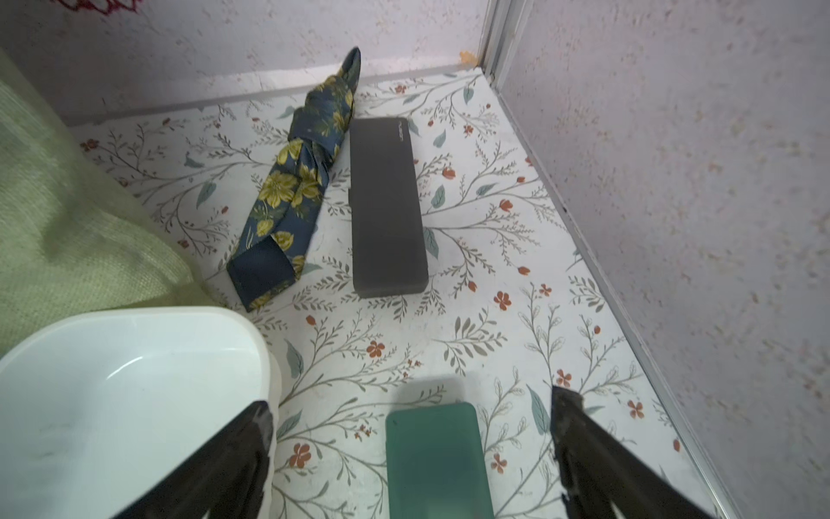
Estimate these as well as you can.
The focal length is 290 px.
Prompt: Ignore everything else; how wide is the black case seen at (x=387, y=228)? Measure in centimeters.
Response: Approx. 7 cm

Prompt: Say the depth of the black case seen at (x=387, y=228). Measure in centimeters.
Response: Approx. 28 cm

